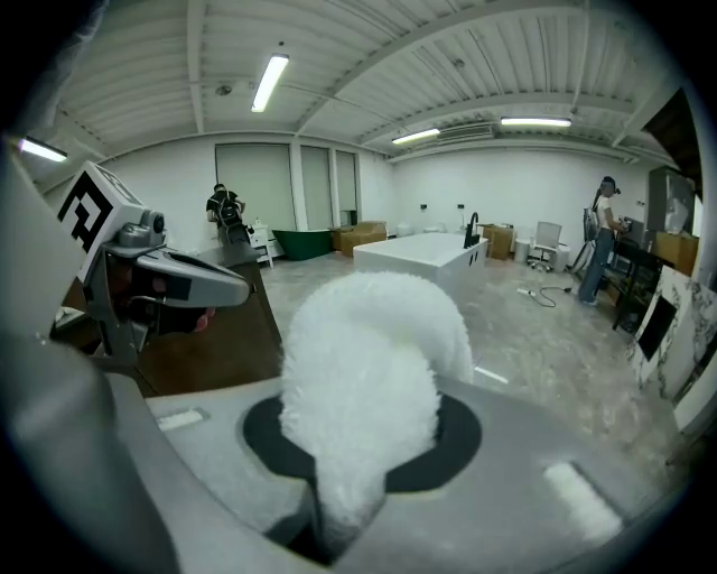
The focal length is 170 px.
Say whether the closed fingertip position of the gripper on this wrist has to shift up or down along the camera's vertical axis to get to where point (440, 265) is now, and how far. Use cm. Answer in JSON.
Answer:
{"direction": "up", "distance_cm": 13.8}

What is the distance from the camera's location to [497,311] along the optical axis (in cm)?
136.9

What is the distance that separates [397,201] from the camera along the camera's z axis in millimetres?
5389

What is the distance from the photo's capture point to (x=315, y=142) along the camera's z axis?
10.888 feet

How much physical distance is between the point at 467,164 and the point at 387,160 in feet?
7.95

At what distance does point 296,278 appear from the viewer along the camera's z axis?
2.42 m

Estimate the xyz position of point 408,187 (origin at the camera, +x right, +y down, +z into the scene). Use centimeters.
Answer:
(143.8, -297.7, 493.0)

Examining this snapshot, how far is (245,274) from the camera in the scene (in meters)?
0.33

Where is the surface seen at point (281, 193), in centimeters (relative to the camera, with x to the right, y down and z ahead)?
(-181.5, -196.8, 335.3)

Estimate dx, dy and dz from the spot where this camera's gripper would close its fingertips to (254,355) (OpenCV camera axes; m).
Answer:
(-0.285, 0.148, 0.287)

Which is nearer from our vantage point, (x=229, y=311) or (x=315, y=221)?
(x=229, y=311)

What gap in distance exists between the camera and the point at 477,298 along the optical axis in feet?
5.33

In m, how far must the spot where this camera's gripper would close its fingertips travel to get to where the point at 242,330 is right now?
0.39

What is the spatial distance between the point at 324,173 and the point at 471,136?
3.57 metres

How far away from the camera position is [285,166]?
10.485ft

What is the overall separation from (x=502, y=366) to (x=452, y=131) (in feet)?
14.54

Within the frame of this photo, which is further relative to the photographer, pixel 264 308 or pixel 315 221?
pixel 315 221

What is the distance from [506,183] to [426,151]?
2201 mm

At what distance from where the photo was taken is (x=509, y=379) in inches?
28.19

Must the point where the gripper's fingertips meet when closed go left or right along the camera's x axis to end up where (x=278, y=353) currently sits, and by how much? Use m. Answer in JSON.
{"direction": "left", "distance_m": 0.233}

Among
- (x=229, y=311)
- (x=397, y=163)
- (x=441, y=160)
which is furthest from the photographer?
(x=397, y=163)

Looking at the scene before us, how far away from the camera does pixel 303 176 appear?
11.587 ft

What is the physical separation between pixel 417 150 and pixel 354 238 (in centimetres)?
338.1

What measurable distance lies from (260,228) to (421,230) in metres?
4.42

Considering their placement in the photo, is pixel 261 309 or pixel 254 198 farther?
pixel 254 198

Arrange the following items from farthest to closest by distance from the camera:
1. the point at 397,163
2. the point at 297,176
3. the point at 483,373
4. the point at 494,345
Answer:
the point at 397,163
the point at 297,176
the point at 494,345
the point at 483,373

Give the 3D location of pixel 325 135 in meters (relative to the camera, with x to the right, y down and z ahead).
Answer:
(-0.873, -3.402, 3.197)
